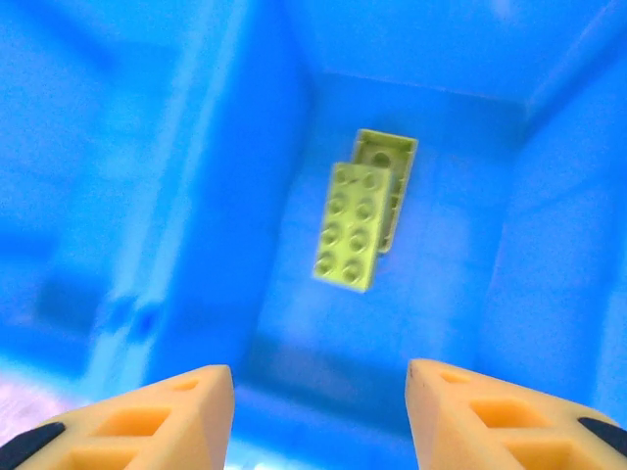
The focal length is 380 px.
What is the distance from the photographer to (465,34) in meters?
0.18

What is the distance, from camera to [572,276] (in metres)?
0.13

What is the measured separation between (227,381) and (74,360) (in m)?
0.17

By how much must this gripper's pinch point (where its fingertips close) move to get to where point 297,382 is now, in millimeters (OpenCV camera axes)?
(-11, 50, 130)

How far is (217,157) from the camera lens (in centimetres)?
14.0

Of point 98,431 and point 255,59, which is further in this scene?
point 255,59

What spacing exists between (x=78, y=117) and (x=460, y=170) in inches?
9.87

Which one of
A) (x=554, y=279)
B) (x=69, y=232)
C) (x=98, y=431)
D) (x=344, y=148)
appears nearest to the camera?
(x=98, y=431)

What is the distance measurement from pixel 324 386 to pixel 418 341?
0.06m

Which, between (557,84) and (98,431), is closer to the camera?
(98,431)

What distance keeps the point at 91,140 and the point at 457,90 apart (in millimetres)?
247

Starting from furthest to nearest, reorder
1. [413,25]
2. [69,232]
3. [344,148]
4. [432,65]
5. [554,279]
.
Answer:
[69,232]
[344,148]
[432,65]
[413,25]
[554,279]

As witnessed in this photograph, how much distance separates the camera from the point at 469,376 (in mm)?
80

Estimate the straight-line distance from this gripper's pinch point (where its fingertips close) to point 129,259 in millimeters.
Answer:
81

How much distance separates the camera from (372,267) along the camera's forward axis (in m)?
0.20

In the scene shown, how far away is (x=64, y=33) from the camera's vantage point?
232 millimetres

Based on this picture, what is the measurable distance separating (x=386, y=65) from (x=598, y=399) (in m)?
0.19

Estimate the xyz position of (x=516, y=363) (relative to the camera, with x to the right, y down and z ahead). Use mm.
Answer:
(84, 53, 157)

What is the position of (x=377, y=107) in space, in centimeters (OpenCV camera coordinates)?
(3.9, -7.9, 23.6)

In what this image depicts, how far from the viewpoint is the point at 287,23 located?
0.17 meters

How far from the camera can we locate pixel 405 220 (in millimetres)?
226

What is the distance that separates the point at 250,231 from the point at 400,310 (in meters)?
0.10

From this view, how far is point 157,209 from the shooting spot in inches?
5.24

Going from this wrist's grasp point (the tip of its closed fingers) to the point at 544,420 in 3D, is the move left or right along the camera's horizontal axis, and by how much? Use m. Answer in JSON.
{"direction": "right", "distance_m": 0.037}

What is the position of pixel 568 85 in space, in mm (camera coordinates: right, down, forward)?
(115, -68, 172)

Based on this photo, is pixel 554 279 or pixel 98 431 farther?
pixel 554 279

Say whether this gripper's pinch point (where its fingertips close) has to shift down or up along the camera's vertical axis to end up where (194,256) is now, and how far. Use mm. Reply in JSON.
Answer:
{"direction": "up", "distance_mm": 28}
